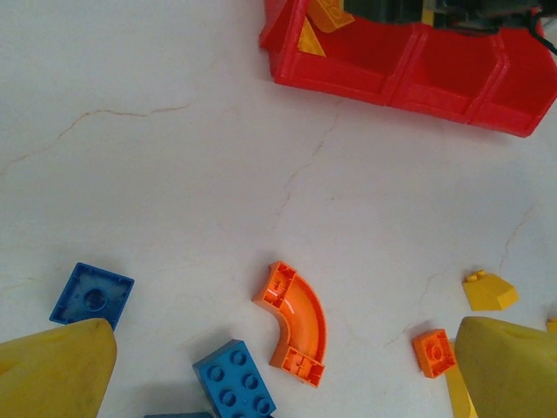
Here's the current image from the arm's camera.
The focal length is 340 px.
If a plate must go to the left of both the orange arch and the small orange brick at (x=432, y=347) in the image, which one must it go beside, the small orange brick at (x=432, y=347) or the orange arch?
The orange arch
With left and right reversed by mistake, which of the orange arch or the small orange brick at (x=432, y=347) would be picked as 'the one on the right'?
The orange arch
